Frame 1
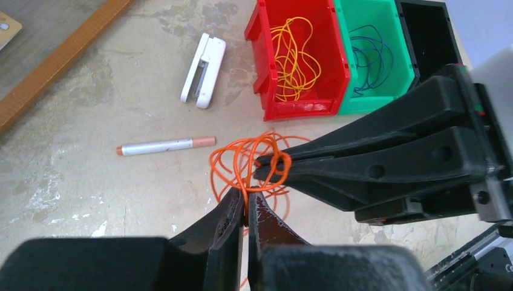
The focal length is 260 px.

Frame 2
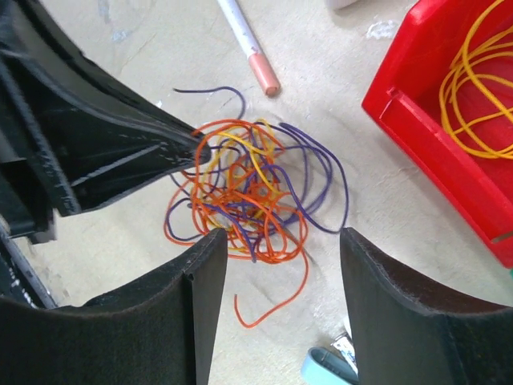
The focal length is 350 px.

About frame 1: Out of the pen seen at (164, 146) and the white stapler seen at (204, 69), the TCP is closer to the pen.
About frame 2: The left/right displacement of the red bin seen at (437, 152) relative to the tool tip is 8.0 cm right.
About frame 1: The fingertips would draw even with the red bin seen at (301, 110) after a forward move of 21.2 cm.
